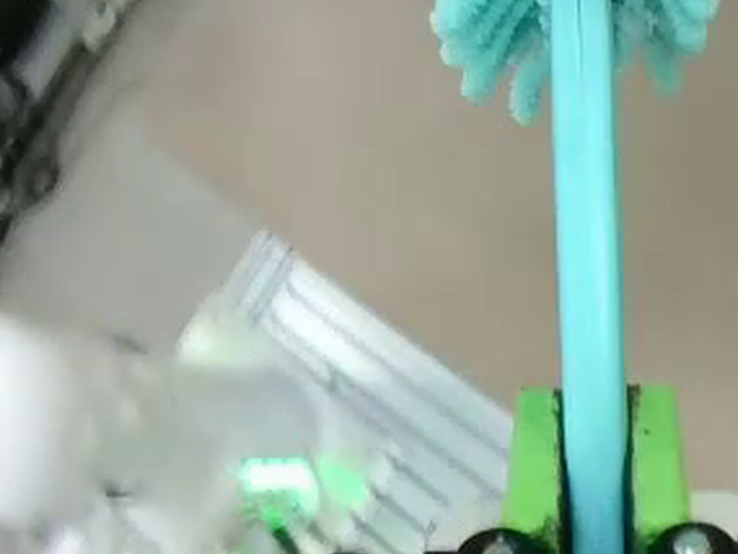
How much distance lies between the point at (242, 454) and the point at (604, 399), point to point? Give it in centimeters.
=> approx 61.1 centimeters
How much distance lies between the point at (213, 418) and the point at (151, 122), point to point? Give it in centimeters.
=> approx 29.1 centimeters
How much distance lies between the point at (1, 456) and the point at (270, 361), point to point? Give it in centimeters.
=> approx 25.4 centimeters
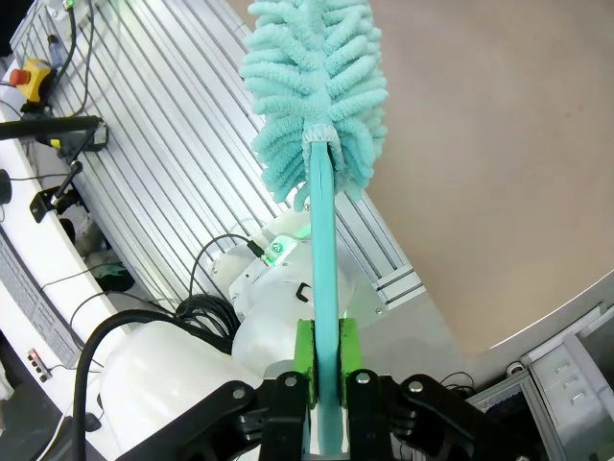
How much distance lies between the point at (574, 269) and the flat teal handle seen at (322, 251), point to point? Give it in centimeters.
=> approx 39.6 centimeters
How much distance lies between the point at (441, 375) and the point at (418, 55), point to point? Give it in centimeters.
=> approx 150.3 centimeters
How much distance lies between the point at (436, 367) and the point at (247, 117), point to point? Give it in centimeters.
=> approx 140.4 centimeters
